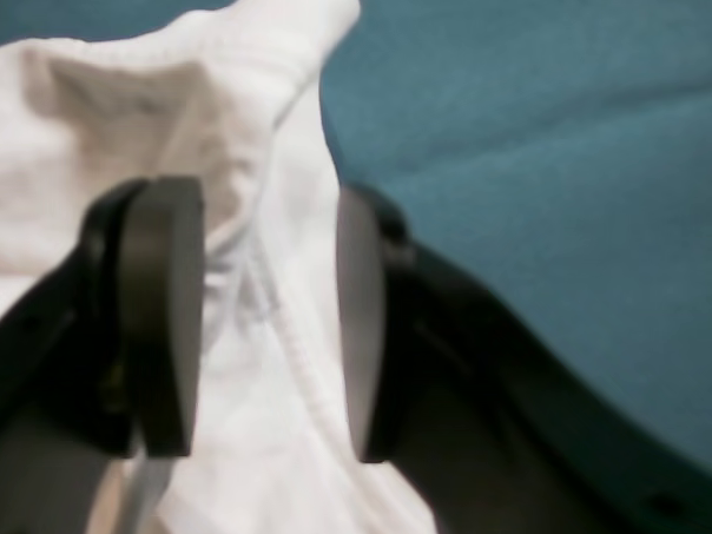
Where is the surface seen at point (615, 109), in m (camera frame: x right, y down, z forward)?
(0.081, -0.050, 0.219)

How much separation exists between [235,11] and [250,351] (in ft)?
0.275

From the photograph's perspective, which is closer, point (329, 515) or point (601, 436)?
point (601, 436)

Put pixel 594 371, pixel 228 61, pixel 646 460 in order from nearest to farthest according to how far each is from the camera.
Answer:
pixel 646 460
pixel 228 61
pixel 594 371

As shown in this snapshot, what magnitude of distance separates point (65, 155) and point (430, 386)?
0.368 feet

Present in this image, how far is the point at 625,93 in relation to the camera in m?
0.221

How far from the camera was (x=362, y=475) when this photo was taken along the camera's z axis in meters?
0.171

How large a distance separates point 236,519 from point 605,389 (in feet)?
0.373

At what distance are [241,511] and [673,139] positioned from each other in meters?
0.177

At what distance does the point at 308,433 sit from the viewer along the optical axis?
0.171m

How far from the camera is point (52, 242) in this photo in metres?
0.153

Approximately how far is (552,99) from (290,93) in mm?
111

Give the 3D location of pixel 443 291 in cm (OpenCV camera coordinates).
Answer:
(1.1, 0.3, 8.6)

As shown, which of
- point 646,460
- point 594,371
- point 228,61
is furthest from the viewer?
point 594,371

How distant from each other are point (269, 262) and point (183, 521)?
2.68 inches

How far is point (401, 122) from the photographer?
0.198 meters

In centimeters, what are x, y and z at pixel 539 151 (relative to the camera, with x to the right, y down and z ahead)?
(5.5, -3.6, 20.9)

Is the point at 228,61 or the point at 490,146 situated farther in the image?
the point at 490,146

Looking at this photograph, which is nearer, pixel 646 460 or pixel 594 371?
pixel 646 460

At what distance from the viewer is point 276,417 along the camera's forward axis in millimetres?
168

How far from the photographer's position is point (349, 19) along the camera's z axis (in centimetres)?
15.1

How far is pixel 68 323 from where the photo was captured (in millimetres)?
78

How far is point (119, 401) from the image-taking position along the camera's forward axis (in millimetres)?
90
